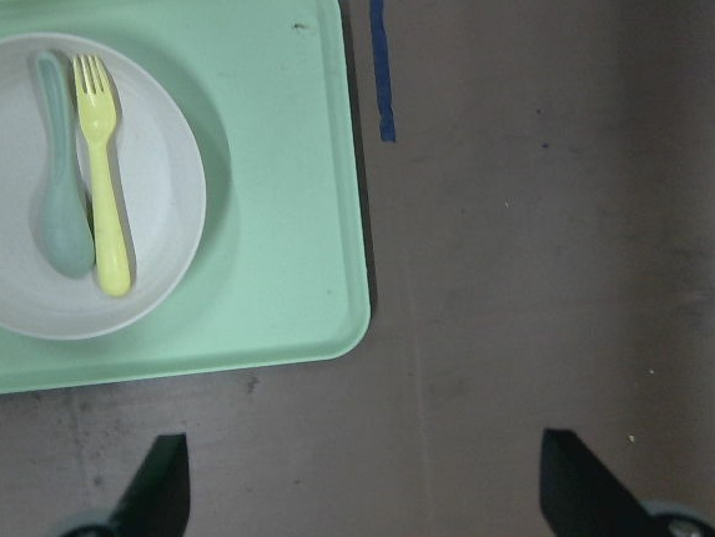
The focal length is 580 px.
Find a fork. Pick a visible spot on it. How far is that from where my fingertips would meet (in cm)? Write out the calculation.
Where the fingertips would meet: at (360, 446), depth ≈ 16.0 cm
Fork: at (97, 115), depth ≈ 38.8 cm
Ahead = object depth − fingertip depth = 38.8 − 16.0 = 22.8 cm
Right of the fingertips ≈ -15.9 cm
Down from the fingertips ≈ -13.9 cm
Total distance = √(ahead² + right² + down²) = √(22.8² + (-15.9)² + (-13.9)²) = 31.1 cm
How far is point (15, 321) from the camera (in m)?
0.408
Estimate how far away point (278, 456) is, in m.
0.432
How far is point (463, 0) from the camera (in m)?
0.392
